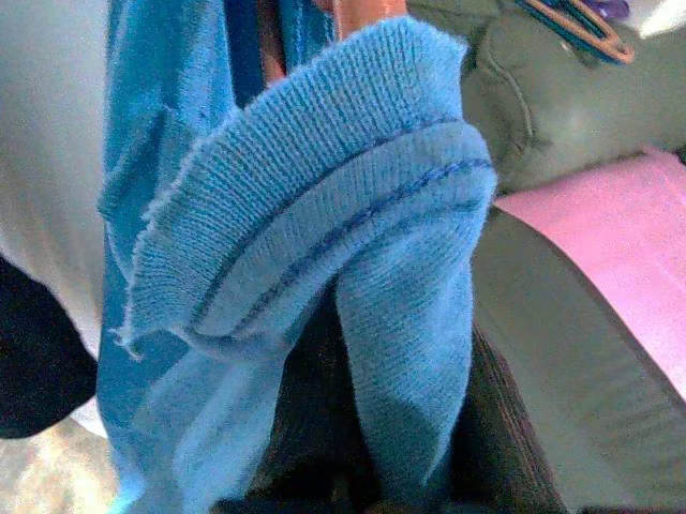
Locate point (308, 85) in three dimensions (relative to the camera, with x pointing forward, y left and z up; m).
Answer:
(0.057, 0.005, 0.022)

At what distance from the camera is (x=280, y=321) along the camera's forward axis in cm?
7.0

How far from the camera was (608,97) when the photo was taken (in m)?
0.553

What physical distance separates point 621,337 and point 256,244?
1.951ft

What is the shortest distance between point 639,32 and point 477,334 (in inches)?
29.37

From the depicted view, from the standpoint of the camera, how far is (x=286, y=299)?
2.60 inches

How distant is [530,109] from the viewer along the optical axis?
0.558 metres

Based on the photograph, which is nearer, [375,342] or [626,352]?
[375,342]

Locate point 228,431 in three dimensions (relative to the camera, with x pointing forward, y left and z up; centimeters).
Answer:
(11.4, 3.0, -4.7)

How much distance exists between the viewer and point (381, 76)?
0.056m

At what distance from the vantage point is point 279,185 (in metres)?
0.061

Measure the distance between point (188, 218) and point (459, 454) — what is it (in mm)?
52

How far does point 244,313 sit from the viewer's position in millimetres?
69

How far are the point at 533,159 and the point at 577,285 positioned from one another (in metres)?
0.173

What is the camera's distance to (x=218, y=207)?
6.2 centimetres

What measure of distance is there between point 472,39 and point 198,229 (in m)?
0.655

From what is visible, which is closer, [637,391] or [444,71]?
[444,71]

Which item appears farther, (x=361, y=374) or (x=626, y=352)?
(x=626, y=352)

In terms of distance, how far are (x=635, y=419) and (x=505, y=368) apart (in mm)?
639

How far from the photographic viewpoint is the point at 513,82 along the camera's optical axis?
570 mm

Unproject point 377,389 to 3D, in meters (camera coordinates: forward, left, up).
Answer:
(0.058, -0.005, -0.018)
